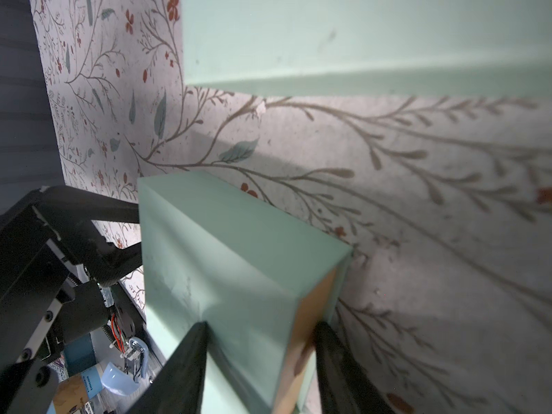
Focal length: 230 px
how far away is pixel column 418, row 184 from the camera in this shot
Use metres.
0.068 m
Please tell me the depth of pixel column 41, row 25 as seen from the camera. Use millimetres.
304 mm
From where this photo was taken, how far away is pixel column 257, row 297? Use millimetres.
68 mm
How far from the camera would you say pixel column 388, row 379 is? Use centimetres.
8.5 cm
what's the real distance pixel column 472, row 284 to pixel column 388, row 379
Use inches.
1.8 in
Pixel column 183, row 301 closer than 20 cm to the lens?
Yes
